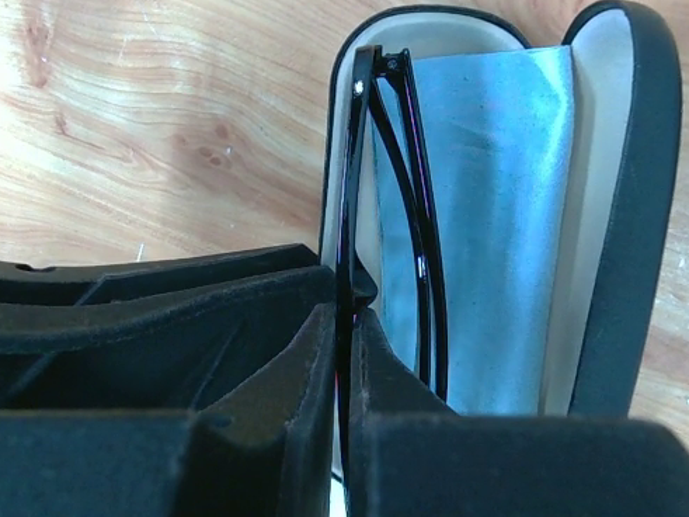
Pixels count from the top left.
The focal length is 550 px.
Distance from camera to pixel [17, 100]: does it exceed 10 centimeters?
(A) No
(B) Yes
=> B
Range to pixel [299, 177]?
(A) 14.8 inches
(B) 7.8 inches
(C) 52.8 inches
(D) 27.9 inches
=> B
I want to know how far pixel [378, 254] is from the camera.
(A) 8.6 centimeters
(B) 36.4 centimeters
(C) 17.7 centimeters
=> C
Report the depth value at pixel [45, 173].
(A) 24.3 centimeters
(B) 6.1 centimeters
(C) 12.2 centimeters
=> A
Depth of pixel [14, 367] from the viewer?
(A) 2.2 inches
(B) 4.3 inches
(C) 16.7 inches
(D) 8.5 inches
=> B
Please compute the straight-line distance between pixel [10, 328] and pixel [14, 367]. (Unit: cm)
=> 0.8 centimeters
